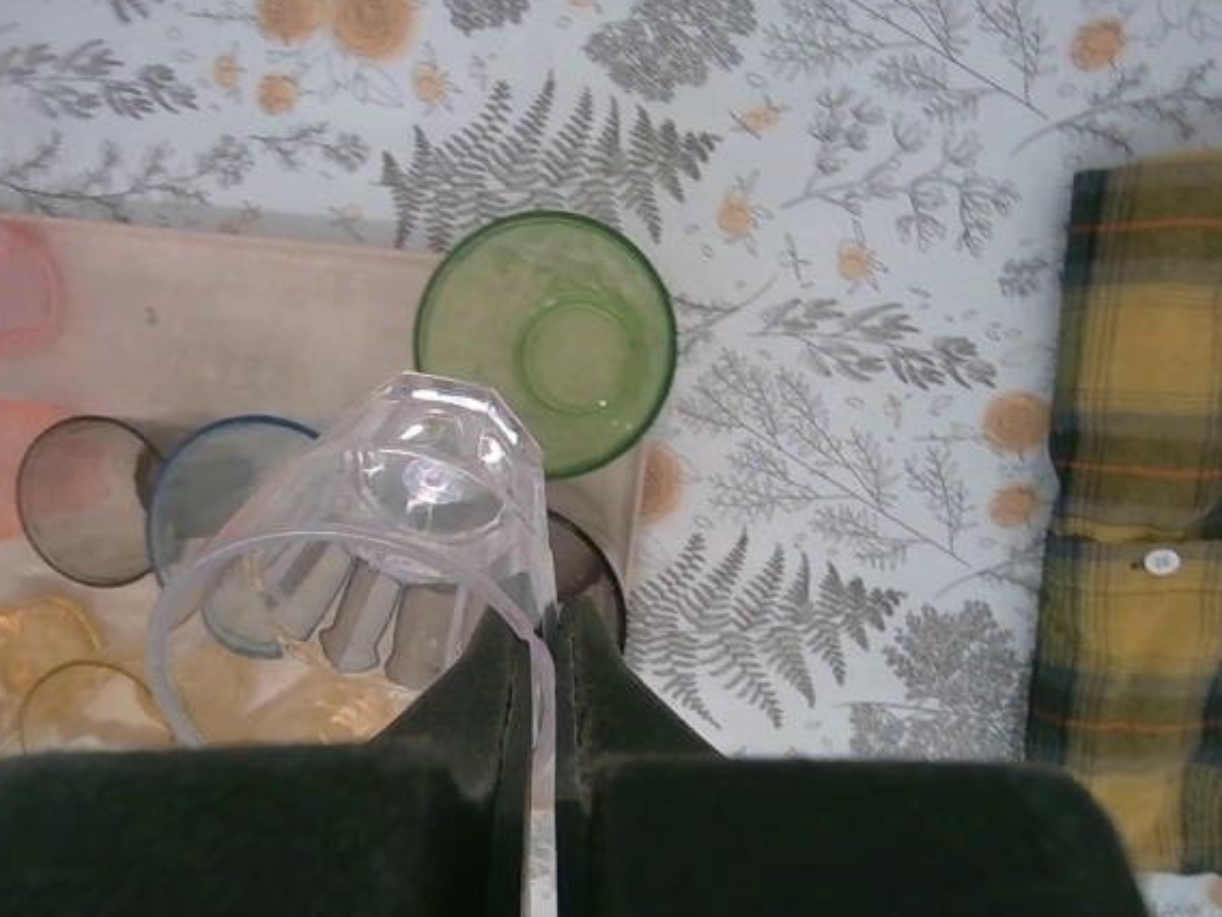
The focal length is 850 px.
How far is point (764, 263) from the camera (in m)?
0.39
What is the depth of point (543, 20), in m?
0.38
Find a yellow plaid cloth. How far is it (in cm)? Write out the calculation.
Position in the image: (1139, 685)
Opposite edges: (1135, 166), (1135, 862)
Apparent size = 862 - 166 = 696 px
Actual size: about 30.9 cm
Distance = focal length * actual size / apparent size = 850 * 30.9 / 696 = 37.7 cm
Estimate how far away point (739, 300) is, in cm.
39.2
